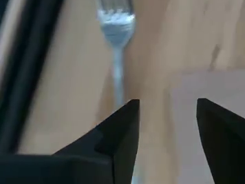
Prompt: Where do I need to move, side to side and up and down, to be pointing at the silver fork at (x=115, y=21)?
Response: Left 3.7 cm / up 3.2 cm.

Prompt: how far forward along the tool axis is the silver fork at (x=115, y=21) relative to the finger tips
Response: 8.1 cm.

